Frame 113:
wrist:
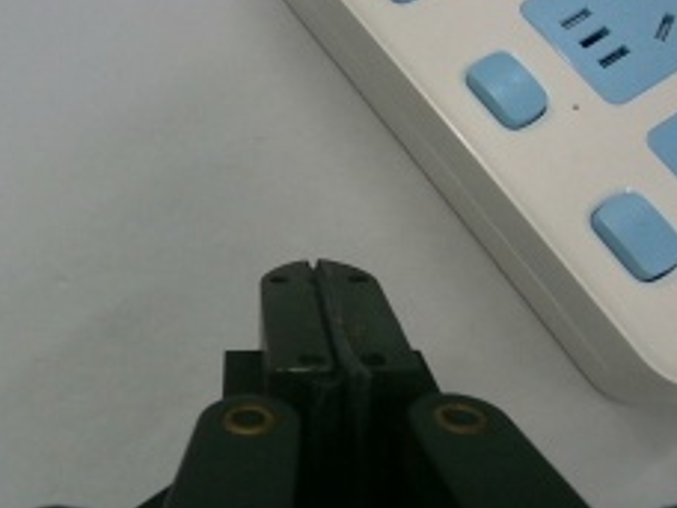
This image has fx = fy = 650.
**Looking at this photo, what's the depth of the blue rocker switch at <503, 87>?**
approx. 14.9 centimetres

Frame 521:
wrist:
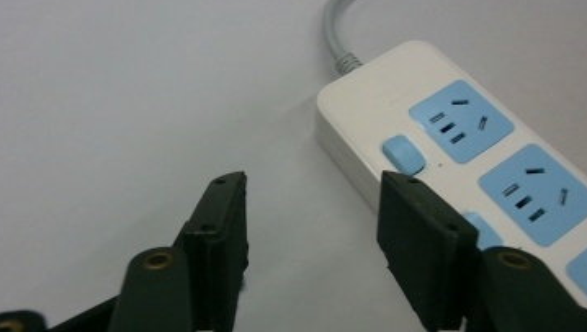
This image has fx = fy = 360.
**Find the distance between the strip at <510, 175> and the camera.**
approx. 14.7 centimetres

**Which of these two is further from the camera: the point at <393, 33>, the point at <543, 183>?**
the point at <393, 33>

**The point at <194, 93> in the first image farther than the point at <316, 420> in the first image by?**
approx. 10.5 centimetres

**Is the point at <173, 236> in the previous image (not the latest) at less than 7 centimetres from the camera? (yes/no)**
no

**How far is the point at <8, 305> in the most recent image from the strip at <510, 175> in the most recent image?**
approx. 22.7 centimetres

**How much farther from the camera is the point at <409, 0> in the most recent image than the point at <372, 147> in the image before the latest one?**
6.1 centimetres

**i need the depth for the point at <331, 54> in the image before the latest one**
approx. 18.7 centimetres

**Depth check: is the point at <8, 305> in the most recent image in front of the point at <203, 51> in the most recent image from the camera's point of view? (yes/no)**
yes

